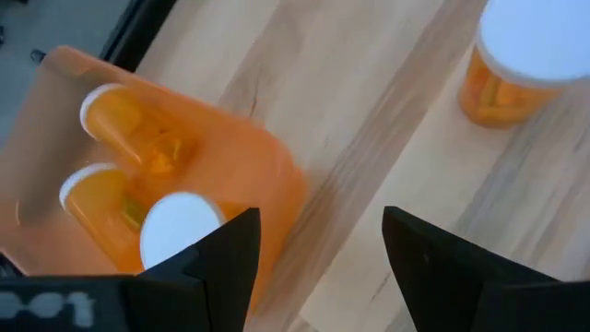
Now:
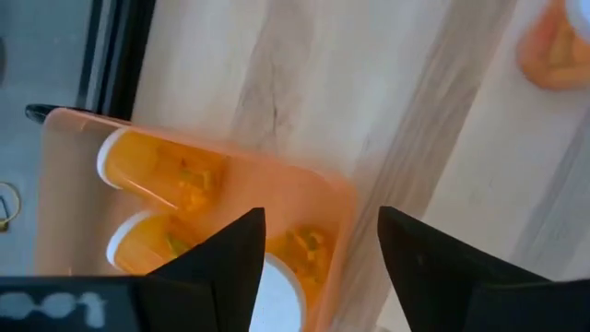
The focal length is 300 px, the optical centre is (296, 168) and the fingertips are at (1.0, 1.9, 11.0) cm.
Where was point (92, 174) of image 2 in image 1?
[75, 120]
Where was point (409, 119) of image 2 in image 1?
[365, 129]
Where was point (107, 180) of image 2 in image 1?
[86, 128]
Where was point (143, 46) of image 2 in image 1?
[157, 27]
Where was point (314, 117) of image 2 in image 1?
[287, 113]
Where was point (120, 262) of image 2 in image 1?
[70, 203]
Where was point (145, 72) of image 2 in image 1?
[152, 48]
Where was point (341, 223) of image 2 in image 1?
[288, 211]
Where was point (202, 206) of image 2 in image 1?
[166, 173]
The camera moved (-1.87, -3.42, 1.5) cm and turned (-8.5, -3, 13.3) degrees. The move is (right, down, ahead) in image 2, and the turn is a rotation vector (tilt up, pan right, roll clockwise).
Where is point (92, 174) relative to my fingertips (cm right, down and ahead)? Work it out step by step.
In image 1: (75, 120)
Lens distortion: small
With the camera's turn undone = (75, 120) rotated by (8.5, 3, -13.3) degrees = (84, 127)
Parallax in y = 127 - 174 = -47 px
Pixels from centre = 127 - 168 = -41 px
Depth = (focal length * move down - pixels from centre * move ahead) / parallax = (300 * (-3.42) - (-41) * 1.5) / (-47) = (-1026 - (-61.5)) / (-47) = -964.5 / (-47) = 20.5 cm
Right of the camera: about -14.1 cm
Down from the camera: about 0.4 cm
Offset = (right, down, depth) - fingertips = (-14.1, 0.4, 20.5) - (1.0, 1.9, 11.0) = (-15.1, -1.5, 9.5) cm
If I closed now, would that point be between the fingertips? no
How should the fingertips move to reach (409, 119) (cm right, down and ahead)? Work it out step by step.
In image 1: (365, 129)
Lens distortion: small
With the camera's turn undone = (365, 129) rotated by (8.5, 3, -13.3) degrees = (368, 64)
Parallax in y = 64 - 119 = -55 px
Pixels from centre = 64 - 168 = -104 px
Depth = (focal length * move down - pixels from centre * move ahead) / parallax = (300 * (-3.42) - (-104) * 1.5) / (-55) = (-1026 - (-156)) / (-55) = -870 / (-55) = 15.8 cm
Right of the camera = (x - centre x) * depth / focal length = (409 - 296) * 15.8 / 300 = 6.0 cm
Down from the camera = (y - centre y) * depth / focal length = (119 - 168) * 15.8 / 300 = -2.6 cm
Offset = (right, down, depth) - fingertips = (6.0, -2.6, 15.8) - (1.0, 1.9, 11.0) = (5.0, -4.5, 4.8) cm
If I closed now, would that point be between the fingertips? no
